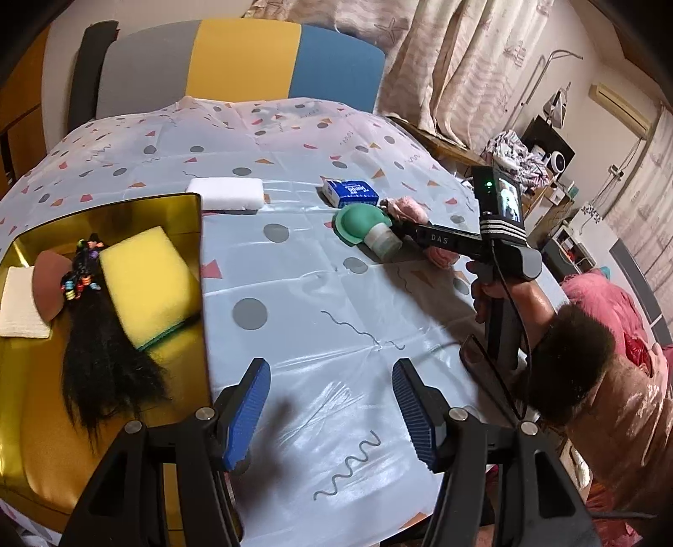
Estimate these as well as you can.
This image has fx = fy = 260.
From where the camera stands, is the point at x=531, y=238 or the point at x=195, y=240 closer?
The point at x=195, y=240
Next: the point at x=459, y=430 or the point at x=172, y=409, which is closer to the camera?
The point at x=459, y=430
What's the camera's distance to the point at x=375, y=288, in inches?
Roughly 11.1 inches
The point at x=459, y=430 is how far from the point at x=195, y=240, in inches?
Roughly 10.8 inches
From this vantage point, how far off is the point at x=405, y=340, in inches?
Roughly 9.7 inches
